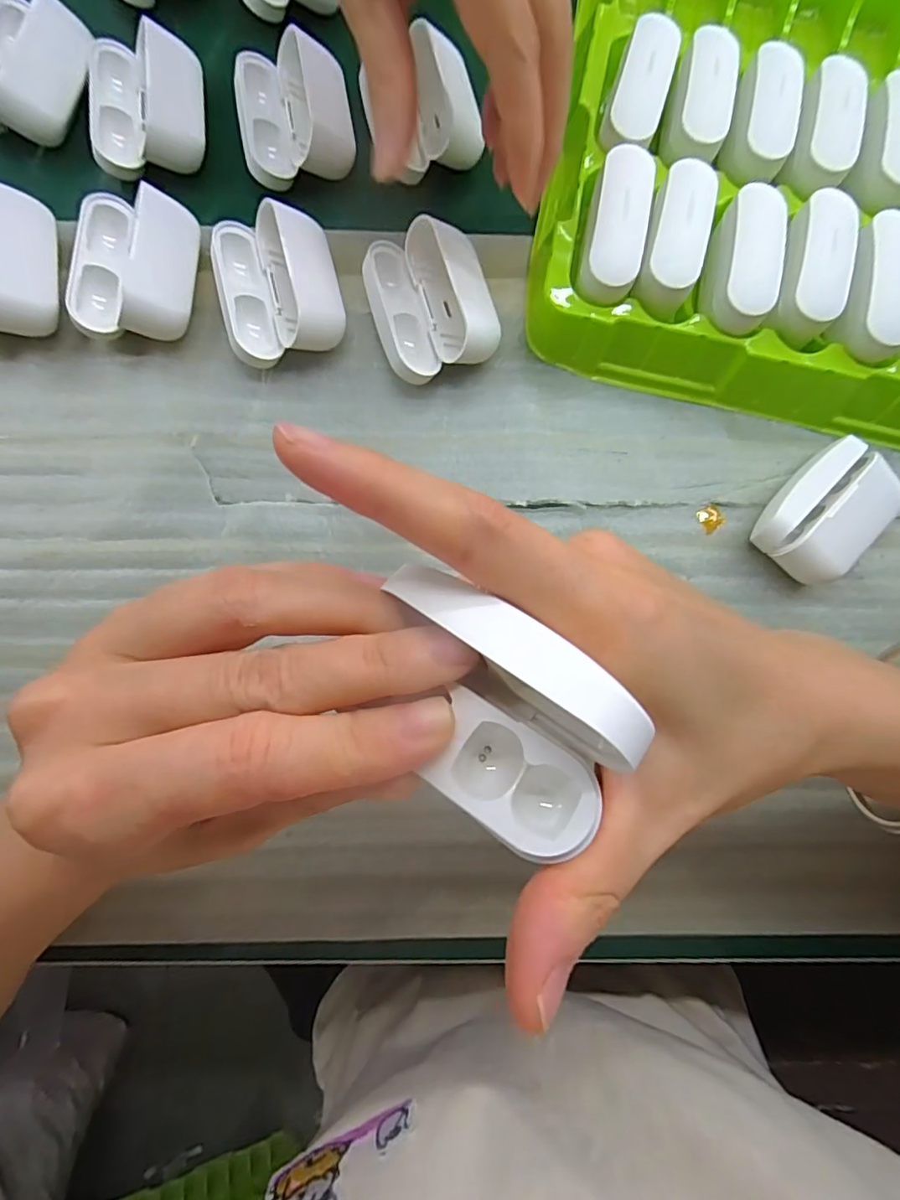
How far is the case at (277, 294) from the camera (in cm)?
24.8
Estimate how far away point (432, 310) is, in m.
0.23
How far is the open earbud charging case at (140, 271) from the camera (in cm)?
24.8
